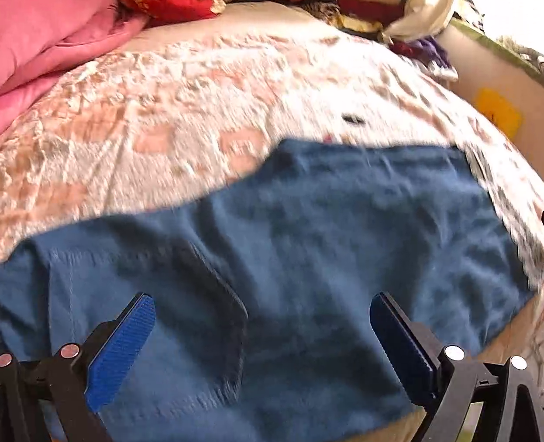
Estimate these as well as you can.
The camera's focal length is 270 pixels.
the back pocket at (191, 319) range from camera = 143mm
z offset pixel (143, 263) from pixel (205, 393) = 34mm
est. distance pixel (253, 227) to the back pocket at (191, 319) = 74mm
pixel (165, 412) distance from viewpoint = 105mm
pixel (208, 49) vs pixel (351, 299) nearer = pixel (351, 299)
